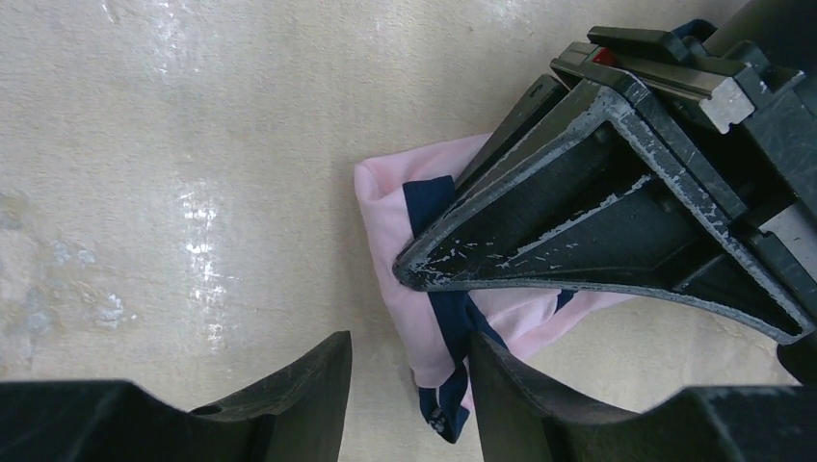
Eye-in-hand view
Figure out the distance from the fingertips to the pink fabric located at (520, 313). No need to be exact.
Estimated at 5 cm.
